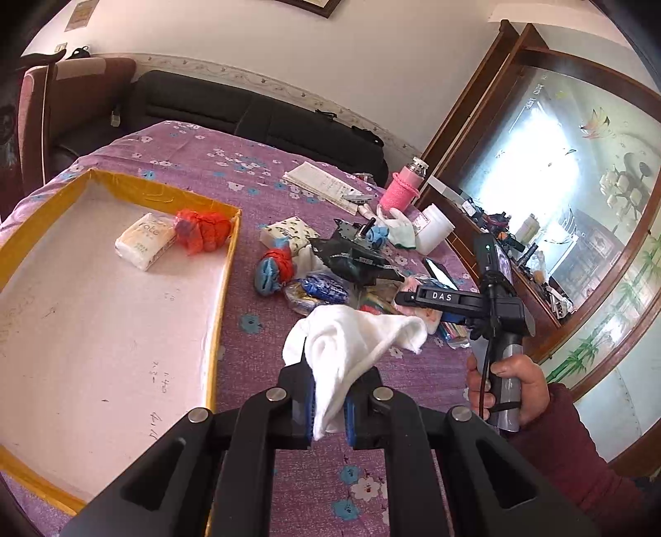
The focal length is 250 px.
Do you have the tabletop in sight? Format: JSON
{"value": true}

